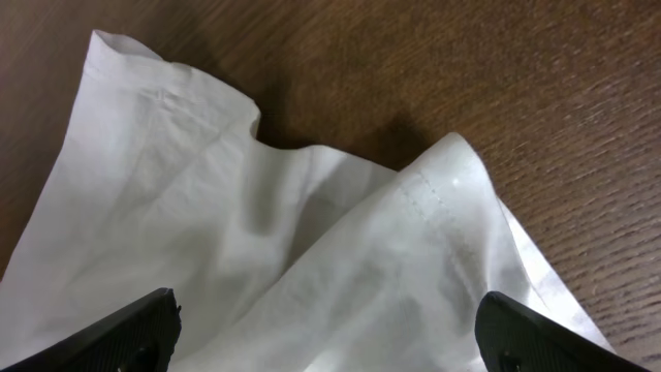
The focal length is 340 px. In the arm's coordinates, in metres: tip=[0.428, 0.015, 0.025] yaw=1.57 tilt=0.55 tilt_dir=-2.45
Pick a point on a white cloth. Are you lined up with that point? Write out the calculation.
White cloth: pixel (182, 208)
Where the gripper would land: (353, 282)
Error right in the image ≈ -0.086 m
Error up in the image ≈ 0.023 m
Image right, in the arm's axes = (cos(yaw), sin(yaw)) = (cos(1.57), sin(1.57)) = (0.001, 1.000)
Image up, in the arm's axes = (-sin(yaw), cos(yaw)) = (-1.000, 0.001)
Move = error right · image right + error up · image up = -0.086 · (0.001, 1.000) + 0.023 · (-1.000, 0.001) = (-0.023, -0.086) m
Goal = tip + move = (0.428, 0.015) + (-0.023, -0.086) = (0.405, -0.071) m
Length of the move = √((-0.023)² + (-0.086)²) = 0.089 m
Lined up (within 0.02 m)? 0.089 ≥ 0.02, so no
